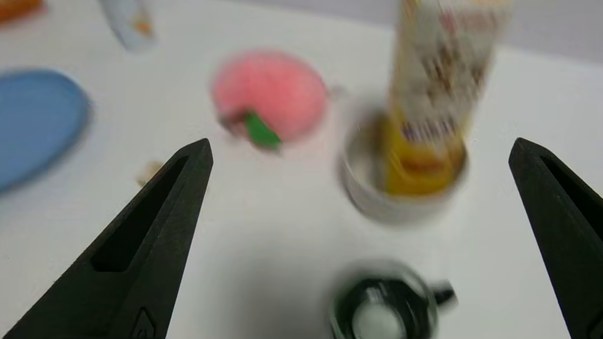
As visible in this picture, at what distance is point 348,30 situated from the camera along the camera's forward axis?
597 millimetres

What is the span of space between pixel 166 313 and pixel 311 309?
26.1 cm

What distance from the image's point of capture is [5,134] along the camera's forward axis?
48.6 cm

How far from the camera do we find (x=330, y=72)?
54.2 cm

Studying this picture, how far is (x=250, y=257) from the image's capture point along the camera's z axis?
0.372m

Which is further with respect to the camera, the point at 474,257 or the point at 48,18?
the point at 48,18

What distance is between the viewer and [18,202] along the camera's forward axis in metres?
0.425

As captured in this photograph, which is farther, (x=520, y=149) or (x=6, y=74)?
(x=6, y=74)

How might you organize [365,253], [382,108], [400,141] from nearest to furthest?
1. [400,141]
2. [365,253]
3. [382,108]

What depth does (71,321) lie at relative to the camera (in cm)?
7.0

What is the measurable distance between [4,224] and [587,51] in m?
0.698

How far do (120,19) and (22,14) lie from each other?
0.815 feet

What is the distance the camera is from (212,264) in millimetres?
371

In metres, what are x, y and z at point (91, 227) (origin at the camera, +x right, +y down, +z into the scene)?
(-0.205, 0.057, 0.402)

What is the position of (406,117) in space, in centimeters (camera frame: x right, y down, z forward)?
(7.8, -3.8, 29.0)

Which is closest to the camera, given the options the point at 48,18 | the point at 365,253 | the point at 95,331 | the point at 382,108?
the point at 95,331

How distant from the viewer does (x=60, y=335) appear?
0.223 feet

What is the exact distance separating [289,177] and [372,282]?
16.0 centimetres

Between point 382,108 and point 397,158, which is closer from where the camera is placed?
point 397,158

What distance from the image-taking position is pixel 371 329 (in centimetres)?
31.2

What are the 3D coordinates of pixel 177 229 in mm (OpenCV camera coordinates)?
(-31, 15, 101)

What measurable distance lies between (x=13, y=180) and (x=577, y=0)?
65.9 centimetres

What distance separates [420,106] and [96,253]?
0.238 m
